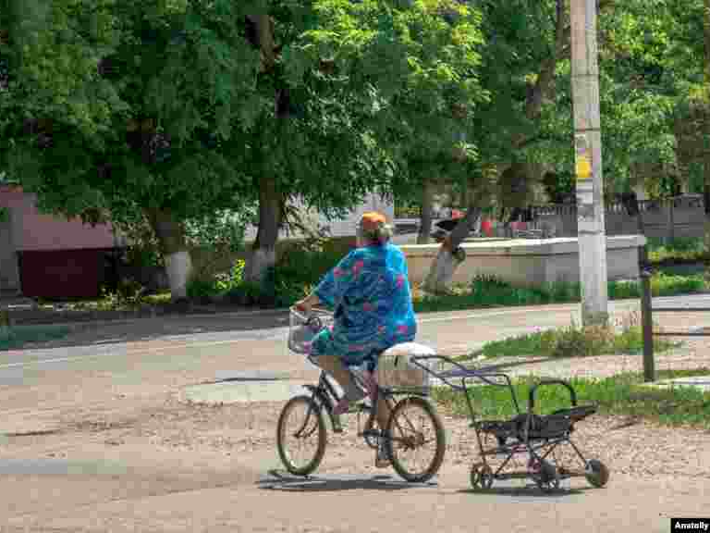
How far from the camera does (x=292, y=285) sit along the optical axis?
34.6m

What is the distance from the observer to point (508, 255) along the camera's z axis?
3646cm

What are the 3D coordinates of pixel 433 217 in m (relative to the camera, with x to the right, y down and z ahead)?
(3.46, -2.15, 71.28)

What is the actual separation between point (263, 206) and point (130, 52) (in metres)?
5.46

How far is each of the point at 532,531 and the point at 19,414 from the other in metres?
9.30

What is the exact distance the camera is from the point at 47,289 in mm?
42421

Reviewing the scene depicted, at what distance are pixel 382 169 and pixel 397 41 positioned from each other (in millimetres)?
5313

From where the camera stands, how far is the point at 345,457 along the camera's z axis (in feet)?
41.1

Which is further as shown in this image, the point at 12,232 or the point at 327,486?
the point at 12,232

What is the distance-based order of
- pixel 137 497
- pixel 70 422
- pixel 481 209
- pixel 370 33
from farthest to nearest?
pixel 481 209 > pixel 370 33 > pixel 70 422 > pixel 137 497

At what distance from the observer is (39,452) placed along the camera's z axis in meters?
13.6

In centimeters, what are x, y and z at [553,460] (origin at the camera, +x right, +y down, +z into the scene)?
(136, 133, 1103)

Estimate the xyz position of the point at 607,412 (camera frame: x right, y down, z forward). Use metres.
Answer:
(2.18, 1.26, 13.94)

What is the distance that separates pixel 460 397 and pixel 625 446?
3.56m

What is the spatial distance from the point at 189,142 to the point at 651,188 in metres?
25.3

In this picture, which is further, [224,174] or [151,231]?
[151,231]

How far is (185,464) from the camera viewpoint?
1250 centimetres

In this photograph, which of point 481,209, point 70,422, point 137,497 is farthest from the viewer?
point 481,209

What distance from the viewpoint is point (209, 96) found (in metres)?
30.4

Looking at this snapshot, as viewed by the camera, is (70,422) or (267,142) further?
(267,142)

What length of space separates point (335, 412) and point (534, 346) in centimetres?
902

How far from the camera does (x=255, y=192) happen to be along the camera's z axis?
114 ft

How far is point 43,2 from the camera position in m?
8.27
